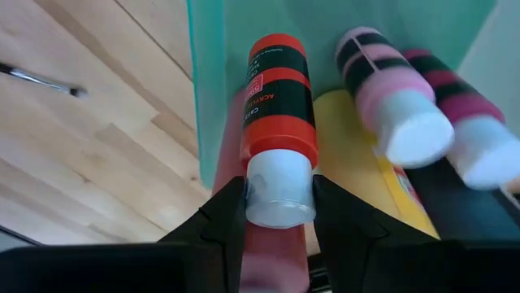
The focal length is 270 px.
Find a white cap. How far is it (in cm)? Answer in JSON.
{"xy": [280, 200], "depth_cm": 8.7}
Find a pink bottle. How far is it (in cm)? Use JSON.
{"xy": [391, 90], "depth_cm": 12.2}
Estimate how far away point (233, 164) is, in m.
0.139
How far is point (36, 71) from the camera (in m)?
0.205
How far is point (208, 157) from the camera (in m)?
0.255
